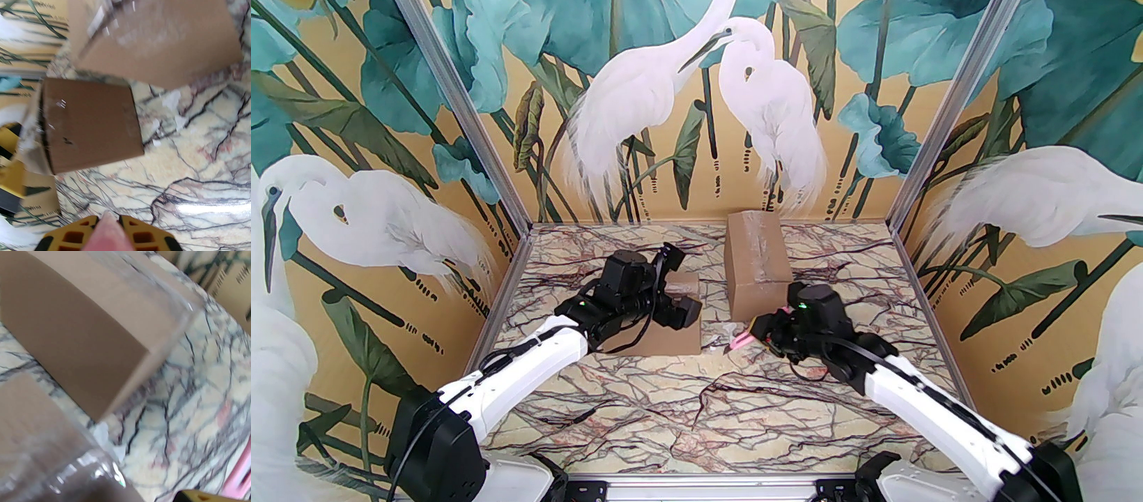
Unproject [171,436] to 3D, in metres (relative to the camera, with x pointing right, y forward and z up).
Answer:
(0.071, 0.347, -0.087)

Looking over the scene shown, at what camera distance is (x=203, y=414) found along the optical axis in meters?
0.390

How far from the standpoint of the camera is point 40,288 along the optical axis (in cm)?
22.7

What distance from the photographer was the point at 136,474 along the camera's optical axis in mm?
299

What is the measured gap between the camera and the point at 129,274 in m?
0.217

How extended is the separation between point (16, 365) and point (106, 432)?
0.519 feet

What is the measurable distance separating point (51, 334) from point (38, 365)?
0.280ft

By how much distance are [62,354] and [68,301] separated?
7.8cm

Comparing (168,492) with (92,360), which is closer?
(92,360)

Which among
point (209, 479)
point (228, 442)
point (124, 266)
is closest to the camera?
point (124, 266)

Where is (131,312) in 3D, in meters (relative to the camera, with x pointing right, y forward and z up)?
(0.007, 0.196, 0.053)

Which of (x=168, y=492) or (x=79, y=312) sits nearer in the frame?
(x=79, y=312)

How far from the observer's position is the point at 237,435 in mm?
398

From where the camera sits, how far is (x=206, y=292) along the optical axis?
2.033ft

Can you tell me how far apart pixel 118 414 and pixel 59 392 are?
8.7 cm

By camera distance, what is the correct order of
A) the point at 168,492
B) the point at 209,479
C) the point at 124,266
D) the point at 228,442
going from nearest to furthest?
the point at 124,266 < the point at 168,492 < the point at 209,479 < the point at 228,442

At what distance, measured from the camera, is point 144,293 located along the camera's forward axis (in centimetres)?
20.9

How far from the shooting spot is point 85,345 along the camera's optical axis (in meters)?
0.232

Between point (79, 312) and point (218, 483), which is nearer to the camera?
point (79, 312)

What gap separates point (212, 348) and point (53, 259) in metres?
0.388

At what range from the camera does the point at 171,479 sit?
31.3 centimetres

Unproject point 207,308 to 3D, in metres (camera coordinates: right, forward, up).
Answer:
(0.222, 0.573, 0.173)

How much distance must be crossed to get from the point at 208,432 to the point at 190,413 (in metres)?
0.048
